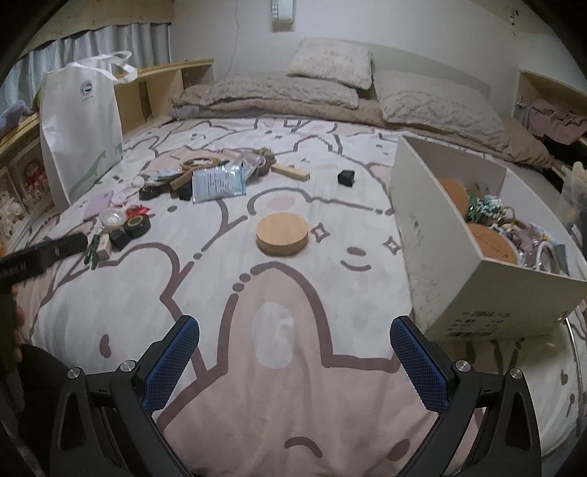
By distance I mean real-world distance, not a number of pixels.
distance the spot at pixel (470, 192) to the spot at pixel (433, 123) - 22.3 inches
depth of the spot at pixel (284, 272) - 10.0 inches
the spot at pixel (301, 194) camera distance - 14.5 inches
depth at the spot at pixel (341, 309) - 8.5 inches
